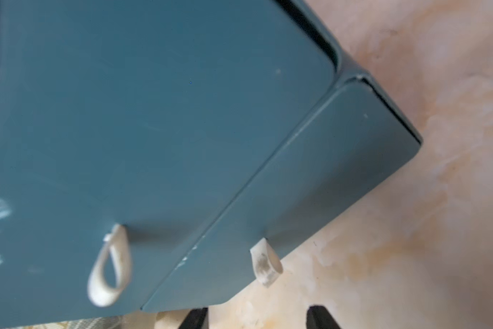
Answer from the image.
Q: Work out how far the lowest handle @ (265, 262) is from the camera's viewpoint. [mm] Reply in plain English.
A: Relative to the camera, the lowest handle @ (265, 262) sits at a depth of 126 millimeters.
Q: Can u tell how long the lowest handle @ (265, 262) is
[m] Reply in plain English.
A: Measured end to end, the lowest handle @ (265, 262) is approximately 0.02 meters.
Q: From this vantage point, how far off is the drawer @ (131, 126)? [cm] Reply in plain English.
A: The drawer @ (131, 126) appears at a camera distance of 6 centimeters.
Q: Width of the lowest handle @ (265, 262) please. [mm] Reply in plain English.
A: For the lowest handle @ (265, 262), the width is 15 millimeters.
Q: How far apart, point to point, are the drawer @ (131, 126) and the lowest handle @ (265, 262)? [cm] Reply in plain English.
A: A string stretched from the drawer @ (131, 126) to the lowest handle @ (265, 262) would measure 9 centimeters.
